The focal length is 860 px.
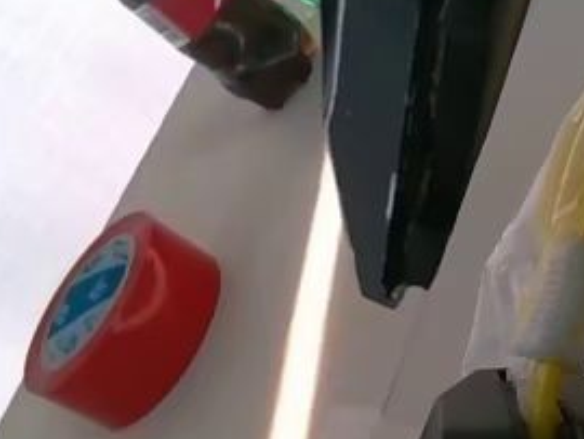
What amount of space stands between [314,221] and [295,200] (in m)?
0.04

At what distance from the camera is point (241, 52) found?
55.3 centimetres

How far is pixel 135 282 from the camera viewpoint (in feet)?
1.52

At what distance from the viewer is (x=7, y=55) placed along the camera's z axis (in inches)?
34.49

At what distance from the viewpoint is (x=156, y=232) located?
48.7 centimetres

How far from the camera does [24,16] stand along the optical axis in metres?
0.89

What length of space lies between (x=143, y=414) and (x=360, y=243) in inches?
16.19

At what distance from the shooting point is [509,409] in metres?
0.08

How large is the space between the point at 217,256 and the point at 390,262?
444mm

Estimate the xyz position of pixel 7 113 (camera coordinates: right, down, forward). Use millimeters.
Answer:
(-261, -95, 880)

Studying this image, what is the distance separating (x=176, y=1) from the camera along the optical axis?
1.753 ft

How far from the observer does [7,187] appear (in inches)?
34.62

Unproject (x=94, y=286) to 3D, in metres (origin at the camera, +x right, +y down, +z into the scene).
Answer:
(-0.107, 0.039, 0.499)

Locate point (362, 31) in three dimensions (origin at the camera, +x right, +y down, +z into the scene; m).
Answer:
(0.006, -0.015, 0.073)

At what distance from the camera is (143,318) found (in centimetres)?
45.8

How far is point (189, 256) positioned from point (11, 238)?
0.44m
